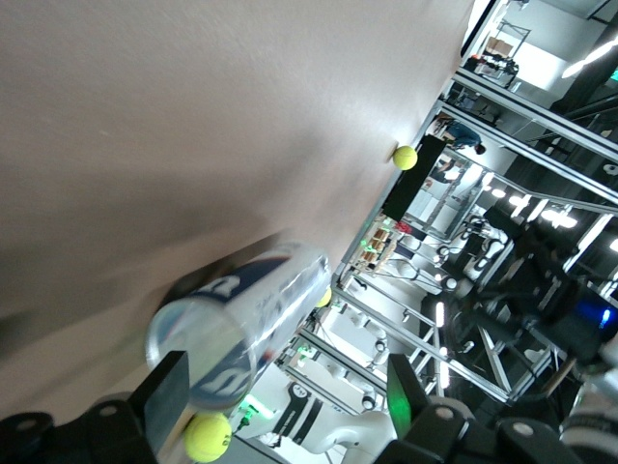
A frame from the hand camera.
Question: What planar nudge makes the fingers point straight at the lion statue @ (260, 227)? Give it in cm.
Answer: no lion statue visible

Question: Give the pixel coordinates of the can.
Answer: (233, 319)

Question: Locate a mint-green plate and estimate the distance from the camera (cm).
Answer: not in this picture

